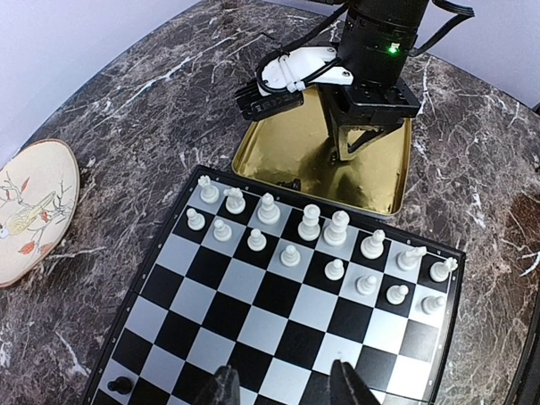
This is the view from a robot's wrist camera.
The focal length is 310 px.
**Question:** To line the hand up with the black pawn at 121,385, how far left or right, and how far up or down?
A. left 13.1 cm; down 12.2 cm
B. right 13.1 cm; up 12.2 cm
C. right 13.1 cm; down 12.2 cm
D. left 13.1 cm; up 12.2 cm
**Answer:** A.

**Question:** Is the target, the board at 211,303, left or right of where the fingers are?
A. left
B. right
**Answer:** A.

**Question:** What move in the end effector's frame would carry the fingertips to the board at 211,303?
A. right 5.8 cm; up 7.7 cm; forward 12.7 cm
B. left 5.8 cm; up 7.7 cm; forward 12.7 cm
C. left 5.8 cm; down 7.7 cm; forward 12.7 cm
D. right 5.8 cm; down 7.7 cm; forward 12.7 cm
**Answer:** C.

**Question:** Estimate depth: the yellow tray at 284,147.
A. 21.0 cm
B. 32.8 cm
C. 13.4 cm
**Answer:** B.

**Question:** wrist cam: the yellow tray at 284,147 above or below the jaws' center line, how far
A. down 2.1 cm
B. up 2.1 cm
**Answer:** B.

